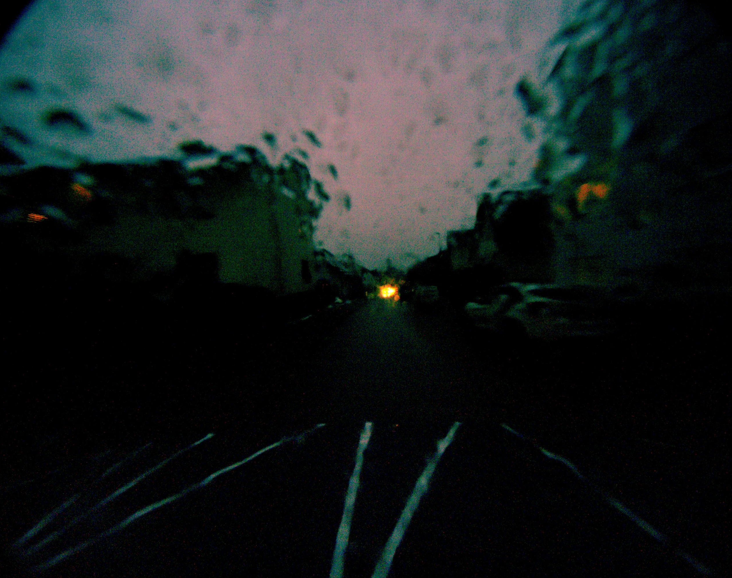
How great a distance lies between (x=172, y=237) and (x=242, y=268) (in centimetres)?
317

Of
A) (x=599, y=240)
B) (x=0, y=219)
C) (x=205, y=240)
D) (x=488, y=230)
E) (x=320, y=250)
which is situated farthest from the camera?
(x=320, y=250)

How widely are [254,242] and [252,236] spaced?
0.25 meters

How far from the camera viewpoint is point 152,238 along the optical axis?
10.8 meters

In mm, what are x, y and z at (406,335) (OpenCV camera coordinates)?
(1477, 1687, 9582)

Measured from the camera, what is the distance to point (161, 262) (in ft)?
35.7

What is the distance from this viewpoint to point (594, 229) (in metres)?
8.43

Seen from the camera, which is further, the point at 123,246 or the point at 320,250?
the point at 320,250

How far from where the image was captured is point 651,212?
21.8 ft

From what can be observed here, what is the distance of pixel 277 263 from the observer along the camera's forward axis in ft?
44.3

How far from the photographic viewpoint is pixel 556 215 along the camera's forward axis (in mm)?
10149

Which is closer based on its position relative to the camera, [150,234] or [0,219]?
[150,234]

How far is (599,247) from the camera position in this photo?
27.0 feet

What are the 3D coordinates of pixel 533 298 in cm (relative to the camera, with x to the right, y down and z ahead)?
(359, 21, 562)

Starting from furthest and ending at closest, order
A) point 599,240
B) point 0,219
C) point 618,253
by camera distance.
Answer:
point 0,219, point 599,240, point 618,253

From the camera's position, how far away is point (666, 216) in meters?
6.30

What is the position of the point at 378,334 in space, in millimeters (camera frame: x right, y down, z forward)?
(433, 1683, 9604)

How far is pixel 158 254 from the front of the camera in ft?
35.7

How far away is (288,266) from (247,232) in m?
4.32

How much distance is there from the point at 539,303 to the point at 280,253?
12010 mm

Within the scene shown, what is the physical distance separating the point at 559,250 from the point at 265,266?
40.5 feet

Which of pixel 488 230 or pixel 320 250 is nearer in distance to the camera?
pixel 488 230

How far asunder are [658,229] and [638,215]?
2.26 ft
